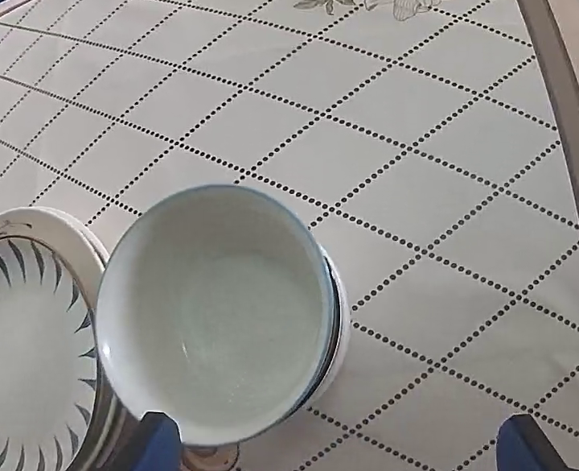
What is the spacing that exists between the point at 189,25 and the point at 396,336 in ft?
0.956

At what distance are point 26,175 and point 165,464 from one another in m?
0.359

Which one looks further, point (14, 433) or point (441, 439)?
point (14, 433)

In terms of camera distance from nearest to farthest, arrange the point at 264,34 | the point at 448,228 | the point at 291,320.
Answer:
the point at 291,320
the point at 448,228
the point at 264,34

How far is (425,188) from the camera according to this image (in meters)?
0.297

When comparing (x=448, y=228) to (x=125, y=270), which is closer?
(x=125, y=270)

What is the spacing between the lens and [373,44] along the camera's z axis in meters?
0.332

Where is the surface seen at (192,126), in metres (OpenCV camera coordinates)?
(-0.071, -0.080, 0.350)

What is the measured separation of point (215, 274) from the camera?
10.22 inches

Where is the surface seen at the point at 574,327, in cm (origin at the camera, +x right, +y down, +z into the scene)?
(16.8, 5.1, 25.3)

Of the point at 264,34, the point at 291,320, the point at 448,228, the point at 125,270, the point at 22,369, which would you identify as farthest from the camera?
the point at 264,34

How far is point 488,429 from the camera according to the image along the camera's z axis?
252 mm

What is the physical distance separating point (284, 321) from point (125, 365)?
86 millimetres

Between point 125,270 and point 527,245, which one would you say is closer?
point 125,270

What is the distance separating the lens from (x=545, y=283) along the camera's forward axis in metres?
0.265

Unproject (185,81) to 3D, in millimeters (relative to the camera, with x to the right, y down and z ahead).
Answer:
(-81, -118, 362)

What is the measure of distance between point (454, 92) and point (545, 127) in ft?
0.212

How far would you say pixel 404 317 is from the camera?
28.1 centimetres

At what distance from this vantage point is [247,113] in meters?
0.341

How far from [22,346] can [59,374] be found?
4.3cm

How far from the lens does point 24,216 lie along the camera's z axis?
0.320 m

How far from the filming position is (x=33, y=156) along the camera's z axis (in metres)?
0.387

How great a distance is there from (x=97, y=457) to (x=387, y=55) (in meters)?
0.324
